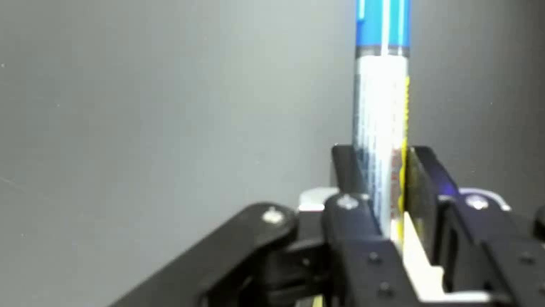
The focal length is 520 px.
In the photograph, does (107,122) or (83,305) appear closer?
(83,305)

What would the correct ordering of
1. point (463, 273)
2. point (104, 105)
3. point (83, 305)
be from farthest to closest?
point (104, 105) → point (83, 305) → point (463, 273)

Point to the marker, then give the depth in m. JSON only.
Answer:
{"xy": [382, 91], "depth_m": 0.162}

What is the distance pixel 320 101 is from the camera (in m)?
0.372

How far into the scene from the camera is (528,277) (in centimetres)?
9.2

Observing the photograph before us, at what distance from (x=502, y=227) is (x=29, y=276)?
28.5 centimetres

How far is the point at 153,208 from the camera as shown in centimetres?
33.6

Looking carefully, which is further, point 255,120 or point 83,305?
point 255,120

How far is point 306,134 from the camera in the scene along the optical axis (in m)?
0.362

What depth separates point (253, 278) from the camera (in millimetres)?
116

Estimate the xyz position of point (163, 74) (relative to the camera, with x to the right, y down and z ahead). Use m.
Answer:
(-0.077, -0.056, 0.372)

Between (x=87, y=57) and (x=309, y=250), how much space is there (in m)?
0.301

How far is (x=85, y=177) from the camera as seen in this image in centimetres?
34.1

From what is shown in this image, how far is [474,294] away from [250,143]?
0.866ft

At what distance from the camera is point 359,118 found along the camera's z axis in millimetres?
166

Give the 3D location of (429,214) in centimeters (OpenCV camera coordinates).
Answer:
(4.4, 1.7, 14.5)

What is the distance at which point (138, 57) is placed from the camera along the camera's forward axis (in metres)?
0.375

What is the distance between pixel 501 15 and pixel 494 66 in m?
0.051
